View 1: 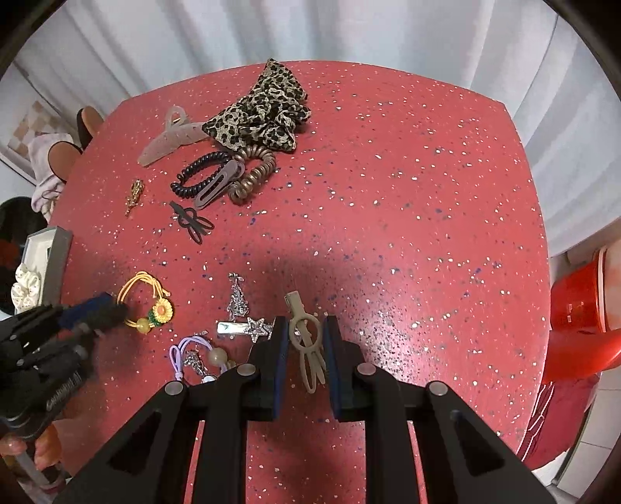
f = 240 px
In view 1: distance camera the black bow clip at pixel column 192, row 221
Estimated at 0.192 metres.
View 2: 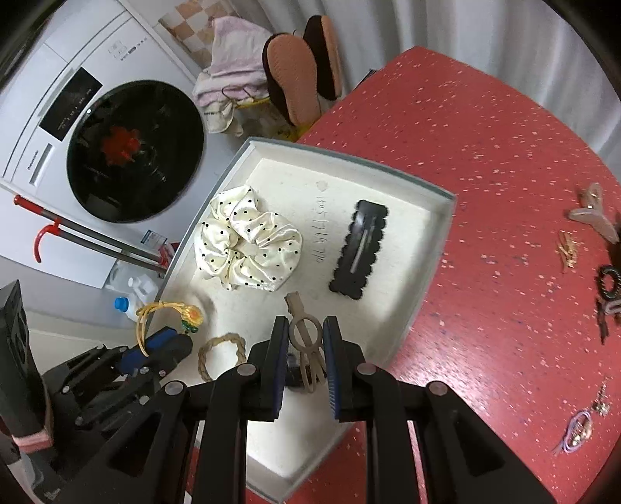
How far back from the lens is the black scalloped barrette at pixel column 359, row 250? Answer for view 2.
Roughly 0.189 metres.
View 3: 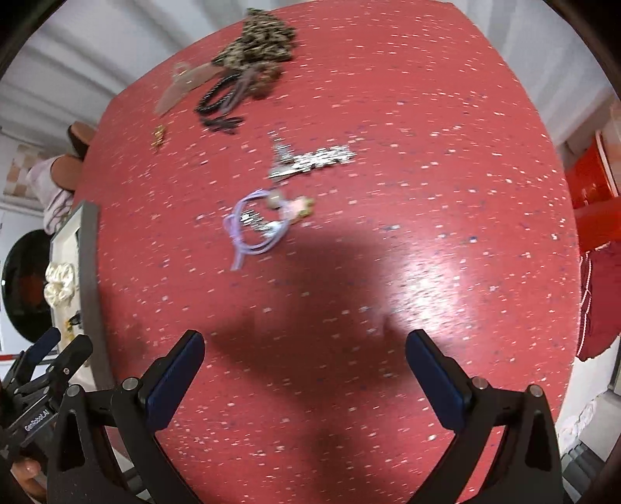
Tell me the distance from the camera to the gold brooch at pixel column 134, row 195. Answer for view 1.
0.214 metres.
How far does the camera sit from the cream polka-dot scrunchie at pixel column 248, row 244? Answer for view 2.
I'd say 0.209 metres.
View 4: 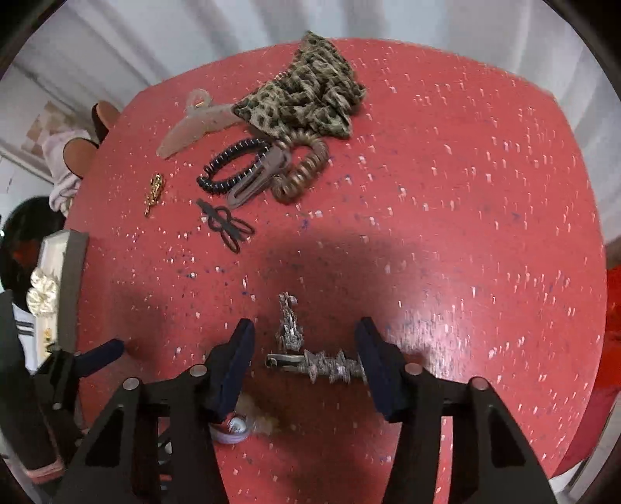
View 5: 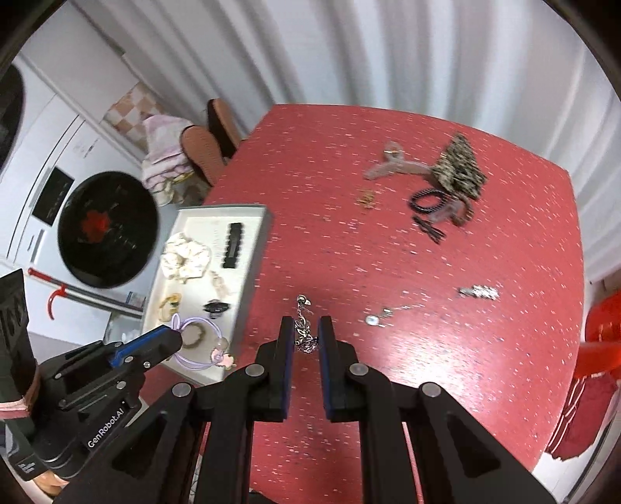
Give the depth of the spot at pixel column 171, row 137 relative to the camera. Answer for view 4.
0.186 metres, roughly.
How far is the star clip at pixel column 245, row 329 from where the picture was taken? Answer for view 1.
Roughly 0.154 metres.
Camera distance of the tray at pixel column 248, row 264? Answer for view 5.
I'd estimate 0.341 metres.
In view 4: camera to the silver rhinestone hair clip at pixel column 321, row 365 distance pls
About 0.120 metres.
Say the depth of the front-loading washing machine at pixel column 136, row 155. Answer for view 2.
Approximately 0.557 metres.
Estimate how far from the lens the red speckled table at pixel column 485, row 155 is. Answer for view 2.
Approximately 0.182 metres.
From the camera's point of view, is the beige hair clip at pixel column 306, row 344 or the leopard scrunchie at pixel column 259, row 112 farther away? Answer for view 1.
That would be the leopard scrunchie.
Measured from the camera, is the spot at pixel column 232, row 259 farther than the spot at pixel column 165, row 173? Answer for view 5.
No.
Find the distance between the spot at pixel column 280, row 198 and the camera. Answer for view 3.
0.167 metres from the camera.
